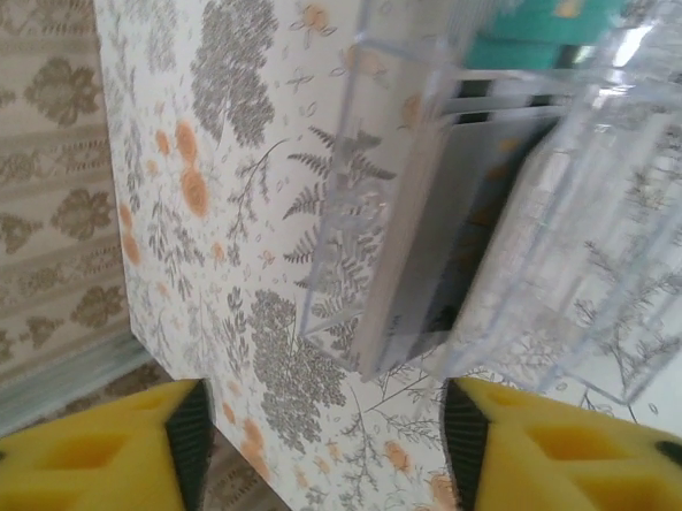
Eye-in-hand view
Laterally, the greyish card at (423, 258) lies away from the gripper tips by 27 mm to the right.
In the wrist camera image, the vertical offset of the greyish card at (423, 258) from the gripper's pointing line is 12 mm up.
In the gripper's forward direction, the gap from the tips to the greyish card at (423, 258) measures 40 mm.
